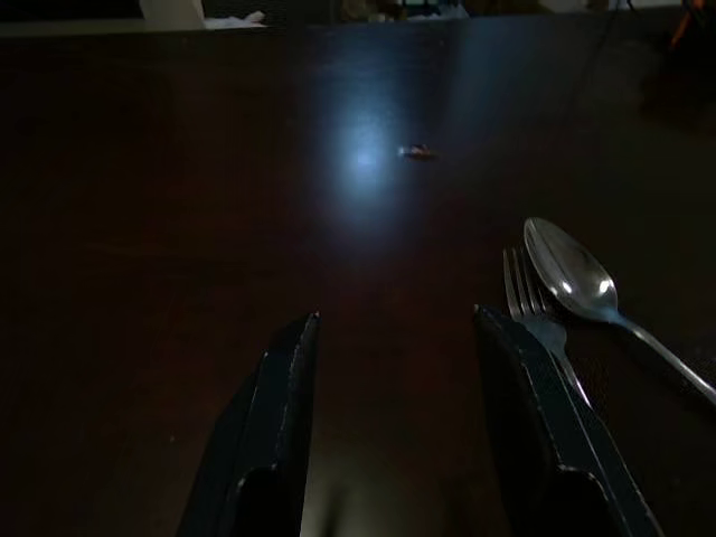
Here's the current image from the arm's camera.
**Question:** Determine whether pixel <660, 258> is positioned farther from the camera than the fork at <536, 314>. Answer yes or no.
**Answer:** Yes

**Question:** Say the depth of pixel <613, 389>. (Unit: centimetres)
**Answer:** 20.7 centimetres

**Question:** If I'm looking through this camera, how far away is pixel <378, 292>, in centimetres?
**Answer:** 24.5 centimetres

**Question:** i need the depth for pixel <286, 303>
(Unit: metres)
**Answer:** 0.238 metres

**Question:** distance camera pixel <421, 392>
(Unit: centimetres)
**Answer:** 20.2 centimetres

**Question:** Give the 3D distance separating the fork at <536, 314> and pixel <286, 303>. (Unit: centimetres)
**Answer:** 12.6 centimetres

